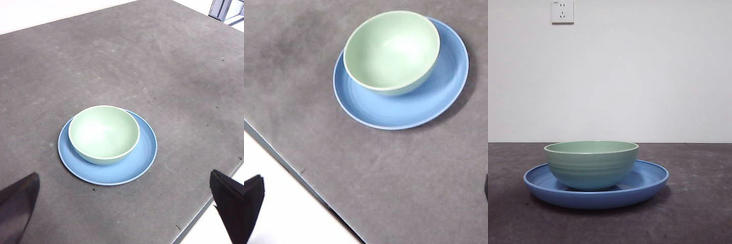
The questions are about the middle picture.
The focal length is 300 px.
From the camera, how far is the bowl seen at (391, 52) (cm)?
That's 46.4 centimeters.
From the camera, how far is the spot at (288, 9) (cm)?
That's 59.1 centimeters.
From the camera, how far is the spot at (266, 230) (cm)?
That's 41.0 centimeters.
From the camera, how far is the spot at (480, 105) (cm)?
That's 40.3 centimeters.
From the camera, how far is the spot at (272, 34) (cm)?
That's 57.2 centimeters.
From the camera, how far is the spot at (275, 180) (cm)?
That's 43.9 centimeters.
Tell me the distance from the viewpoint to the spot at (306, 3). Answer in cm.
The spot at (306, 3) sits about 58.5 centimeters away.
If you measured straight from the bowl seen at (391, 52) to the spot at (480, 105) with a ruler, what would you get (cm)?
15.7 centimeters
